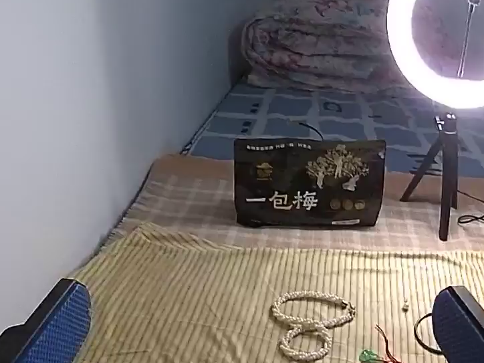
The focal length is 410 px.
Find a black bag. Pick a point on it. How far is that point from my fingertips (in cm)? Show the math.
Where the fingertips would meet: at (256, 275), depth ≈ 13.1 cm
Black bag: at (309, 183), depth ≈ 64.3 cm
Ahead = object depth - fingertip depth = 64.3 - 13.1 = 51.2 cm
Right of the fingertips ≈ 8.1 cm
Down from the fingertips ≈ -1.0 cm
Straight-line distance = sqrt(ahead^2 + right^2 + down^2) = sqrt(51.2^2 + 8.1^2 + (-1.0)^2) = 51.8 cm
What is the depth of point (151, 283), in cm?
53.2
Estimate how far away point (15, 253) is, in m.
0.423
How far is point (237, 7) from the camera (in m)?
1.404
